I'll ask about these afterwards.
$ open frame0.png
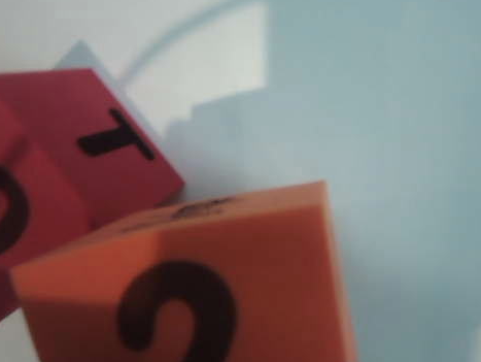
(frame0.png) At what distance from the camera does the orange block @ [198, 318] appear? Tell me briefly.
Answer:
Estimated at 7.5 centimetres.
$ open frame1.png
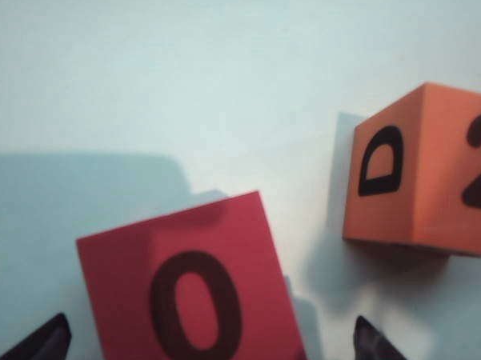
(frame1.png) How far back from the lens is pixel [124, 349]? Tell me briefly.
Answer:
It's about 9.2 centimetres away.
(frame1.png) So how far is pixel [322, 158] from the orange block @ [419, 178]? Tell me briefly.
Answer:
I'd say 5.3 centimetres.
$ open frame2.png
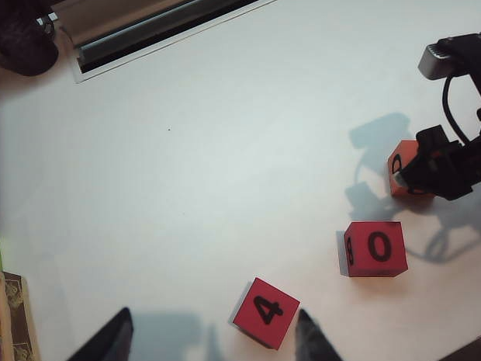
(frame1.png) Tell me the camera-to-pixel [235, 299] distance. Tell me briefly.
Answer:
9.7 centimetres or so.
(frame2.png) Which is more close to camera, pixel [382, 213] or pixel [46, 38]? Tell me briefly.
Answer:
I'd say pixel [382, 213].
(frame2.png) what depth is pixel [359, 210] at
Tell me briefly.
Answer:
It's about 43.3 centimetres away.
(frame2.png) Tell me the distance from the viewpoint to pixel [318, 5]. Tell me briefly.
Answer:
57.8 centimetres or so.
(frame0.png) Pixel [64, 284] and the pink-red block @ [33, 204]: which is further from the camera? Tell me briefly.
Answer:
I think the pink-red block @ [33, 204].
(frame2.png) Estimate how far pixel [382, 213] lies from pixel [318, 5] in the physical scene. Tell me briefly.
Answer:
Estimated: 36.2 centimetres.
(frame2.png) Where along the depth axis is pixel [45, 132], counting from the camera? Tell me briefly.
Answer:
Close to 53.4 centimetres.
